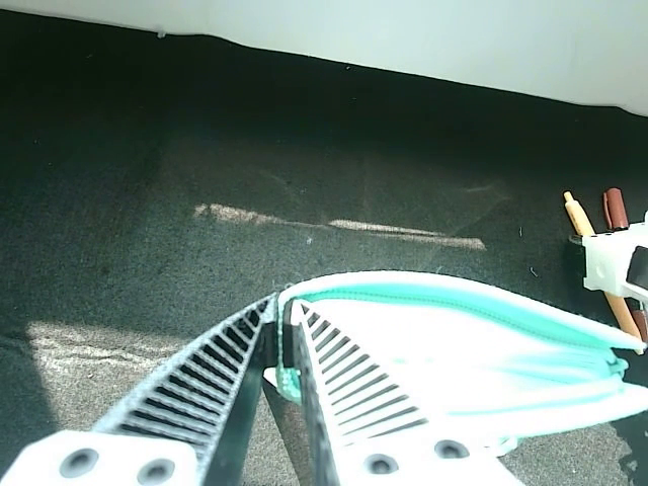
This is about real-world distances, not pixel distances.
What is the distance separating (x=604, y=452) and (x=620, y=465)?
1.2 cm

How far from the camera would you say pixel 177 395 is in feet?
0.319

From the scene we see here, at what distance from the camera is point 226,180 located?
327 mm

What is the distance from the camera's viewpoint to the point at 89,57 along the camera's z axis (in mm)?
354

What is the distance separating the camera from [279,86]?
354mm

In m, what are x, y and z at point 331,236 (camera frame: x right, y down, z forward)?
(0.005, -0.006, 0.317)

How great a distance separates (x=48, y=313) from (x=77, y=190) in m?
0.085

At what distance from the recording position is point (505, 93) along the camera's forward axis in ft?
1.189

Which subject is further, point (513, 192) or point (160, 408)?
point (513, 192)

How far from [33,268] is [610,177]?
0.410 m

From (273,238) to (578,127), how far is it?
0.822 ft

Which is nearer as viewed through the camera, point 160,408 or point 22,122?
point 160,408

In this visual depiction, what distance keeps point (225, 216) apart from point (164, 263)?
0.168 feet

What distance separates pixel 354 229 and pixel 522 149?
14.5cm

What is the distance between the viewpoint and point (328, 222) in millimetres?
320

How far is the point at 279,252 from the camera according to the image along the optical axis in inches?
12.26

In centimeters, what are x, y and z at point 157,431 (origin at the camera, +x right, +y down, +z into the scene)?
(-3.2, 3.5, 8.7)

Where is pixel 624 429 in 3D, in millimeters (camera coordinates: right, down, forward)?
(189, 117, 289)

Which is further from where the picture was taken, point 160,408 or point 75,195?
point 75,195

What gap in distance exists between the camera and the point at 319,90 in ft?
1.161

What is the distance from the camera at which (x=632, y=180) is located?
0.343m
